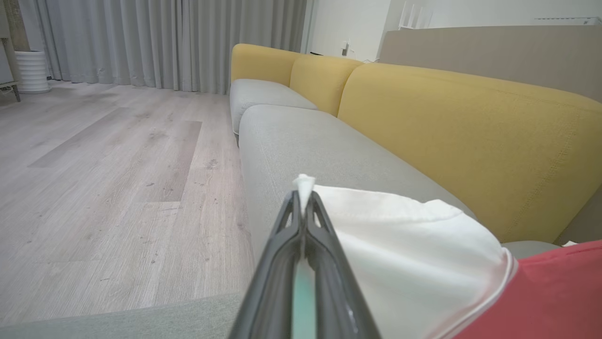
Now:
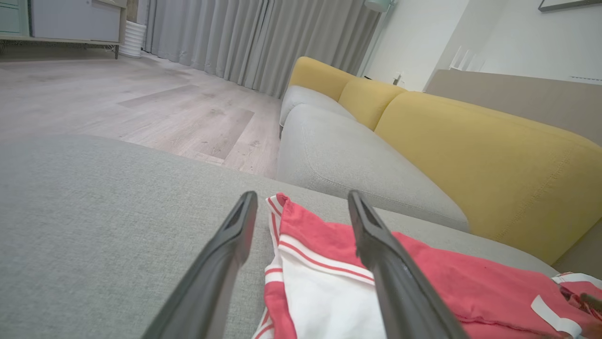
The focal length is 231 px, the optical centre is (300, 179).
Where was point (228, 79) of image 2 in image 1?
[162, 87]
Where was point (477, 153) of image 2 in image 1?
[465, 133]
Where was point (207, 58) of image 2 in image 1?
[130, 69]
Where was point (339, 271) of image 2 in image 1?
out of view
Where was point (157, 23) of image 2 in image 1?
[58, 43]
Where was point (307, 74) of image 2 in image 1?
[247, 62]
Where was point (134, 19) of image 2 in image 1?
[26, 46]
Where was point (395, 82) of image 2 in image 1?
[344, 52]
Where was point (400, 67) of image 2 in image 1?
[345, 35]
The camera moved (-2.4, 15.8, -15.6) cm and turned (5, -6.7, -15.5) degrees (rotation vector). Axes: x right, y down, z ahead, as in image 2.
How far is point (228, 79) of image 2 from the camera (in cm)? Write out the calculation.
In image 1: (162, 87)
Lens distortion: small
Without the rotation = (162, 87) rotated by (-5, 6.7, 15.5) degrees = (224, 87)
Disparity in y = 87 - 79 = 8 px, too small to triangulate
Depth by eye ≈ 335.6 cm
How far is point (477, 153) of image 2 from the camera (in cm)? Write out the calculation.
In image 1: (465, 133)
Lens distortion: small
Without the rotation = (465, 133) rotated by (-5, 6.7, 15.5) degrees = (513, 204)
Disparity in y = 204 - 153 = 51 px
Pixels from centre = 204 - 179 = 25 px
Depth = (focal length × move down - pixels from centre × move ahead) / disparity = (231 × 15.8 - 25 × (-15.6)) / 51 = (3649.8 - (-390)) / 51 = 4039.8 / 51 = 79.2 cm
